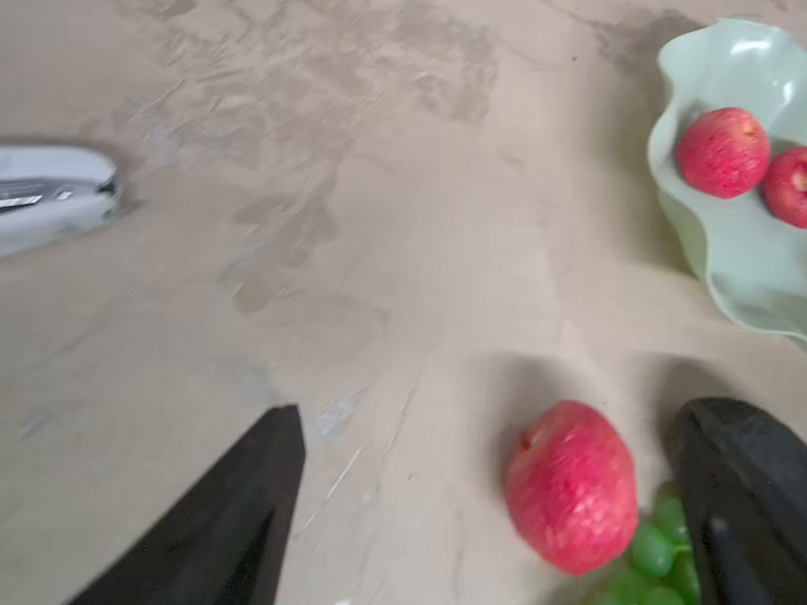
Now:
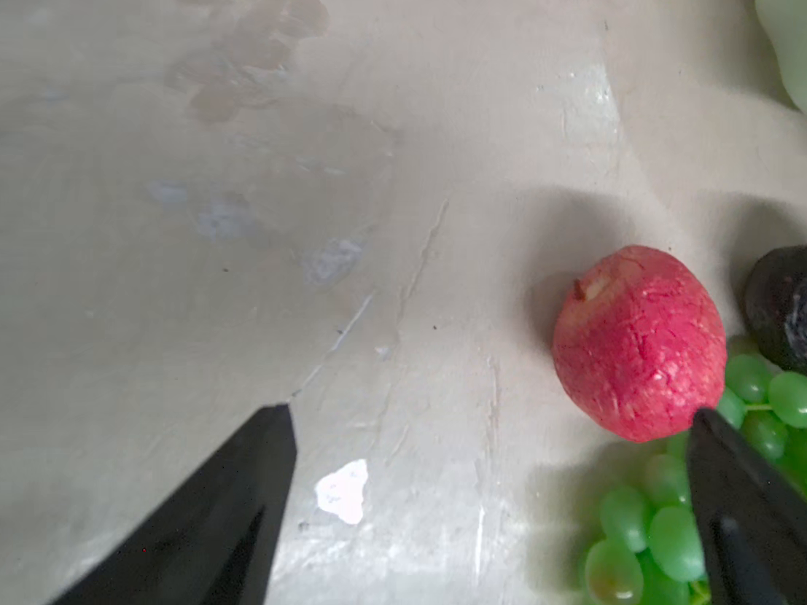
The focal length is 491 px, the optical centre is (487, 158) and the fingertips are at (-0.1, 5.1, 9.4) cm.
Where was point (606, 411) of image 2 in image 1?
[543, 542]
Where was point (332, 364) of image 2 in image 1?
[326, 511]
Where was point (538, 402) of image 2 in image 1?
[495, 545]
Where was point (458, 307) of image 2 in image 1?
[430, 458]
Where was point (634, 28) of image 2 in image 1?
[567, 222]
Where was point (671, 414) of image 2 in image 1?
[592, 541]
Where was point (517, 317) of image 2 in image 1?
[478, 466]
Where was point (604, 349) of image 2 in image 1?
[539, 488]
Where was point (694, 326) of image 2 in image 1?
[605, 465]
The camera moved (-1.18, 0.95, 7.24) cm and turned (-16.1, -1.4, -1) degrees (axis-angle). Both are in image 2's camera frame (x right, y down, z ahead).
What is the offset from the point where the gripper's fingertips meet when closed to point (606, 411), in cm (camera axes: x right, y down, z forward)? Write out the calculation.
Match in image 1: (543, 542)
Lens distortion: small
With the camera's turn undone = (543, 542) rotated by (16.1, 1.4, 1) degrees = (541, 357)
Disparity in x = 541 - 606 = -65 px
Pixels from centre = 541 - 487 = 54 px
Depth = (focal length · move right - pixels from centre · move ahead) / disparity = (491 · (-1.18) - 54 · 7.24) / (-65) = (-579.38 - 390.96) / (-65) = -970.34 / (-65) = 14.9 cm
Right of the camera ≈ 3.6 cm
Down from the camera ≈ 7.2 cm
From the fingertips = (right, down, depth) - fingertips = (3.6, 7.2, 14.9) - (-0.1, 5.1, 9.4) = (3.7, 2.1, 5.5) cm
Between the fingers? no
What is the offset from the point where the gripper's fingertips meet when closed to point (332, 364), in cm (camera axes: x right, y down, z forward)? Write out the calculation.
Match in image 1: (326, 511)
Lens distortion: small, but non-square pixels can throw off triangulation
Depth ≈ 16.5 cm
Right of the camera ≈ -5.2 cm
Down from the camera ≈ 6.5 cm
From the fingertips = (right, down, depth) - fingertips = (-5.2, 6.5, 16.5) - (-0.1, 5.1, 9.4) = (-5.1, 1.4, 7.1) cm
Between the fingers? no
